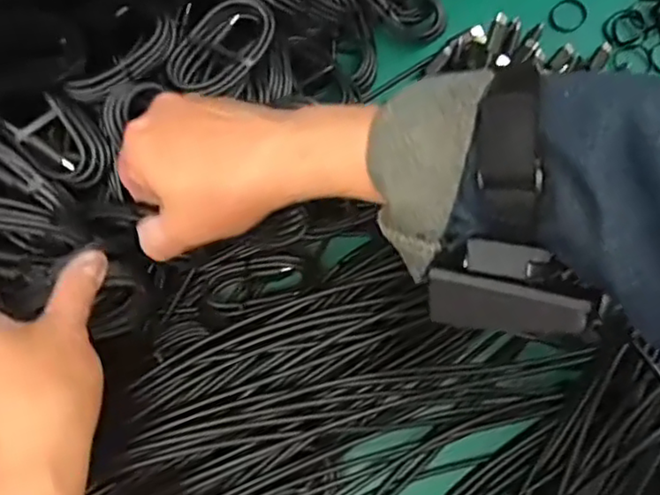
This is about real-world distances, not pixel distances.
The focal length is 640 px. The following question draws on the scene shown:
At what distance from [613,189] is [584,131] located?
0.94 inches

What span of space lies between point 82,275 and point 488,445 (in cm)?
26.1

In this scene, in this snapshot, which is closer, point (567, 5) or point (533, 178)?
point (533, 178)

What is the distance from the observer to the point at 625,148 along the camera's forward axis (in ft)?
0.746

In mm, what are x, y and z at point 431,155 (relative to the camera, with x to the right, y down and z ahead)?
(41, -38, 256)

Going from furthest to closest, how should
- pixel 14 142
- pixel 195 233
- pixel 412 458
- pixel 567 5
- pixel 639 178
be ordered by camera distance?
pixel 567 5 → pixel 412 458 → pixel 14 142 → pixel 195 233 → pixel 639 178

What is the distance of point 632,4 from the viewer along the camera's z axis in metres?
0.456

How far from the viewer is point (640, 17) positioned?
45.5 cm

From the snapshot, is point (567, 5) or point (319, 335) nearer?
point (319, 335)

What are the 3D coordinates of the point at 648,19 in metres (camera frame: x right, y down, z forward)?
(0.235, -0.169, 0.458)

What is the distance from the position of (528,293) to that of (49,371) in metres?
0.210

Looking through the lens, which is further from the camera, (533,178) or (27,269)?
(27,269)

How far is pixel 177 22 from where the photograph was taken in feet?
1.243

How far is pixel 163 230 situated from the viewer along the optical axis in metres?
0.313

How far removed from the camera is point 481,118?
252mm

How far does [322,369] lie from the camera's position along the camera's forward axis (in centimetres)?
37.0

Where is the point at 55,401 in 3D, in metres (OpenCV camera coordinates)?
(-0.118, 0.066, 0.284)

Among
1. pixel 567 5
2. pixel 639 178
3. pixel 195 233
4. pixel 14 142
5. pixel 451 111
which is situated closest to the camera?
pixel 639 178

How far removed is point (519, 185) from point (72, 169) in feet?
0.789

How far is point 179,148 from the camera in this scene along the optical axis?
0.977ft

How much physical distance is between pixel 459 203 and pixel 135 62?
0.209m

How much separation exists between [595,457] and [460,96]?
0.228m

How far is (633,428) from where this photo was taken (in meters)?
0.365
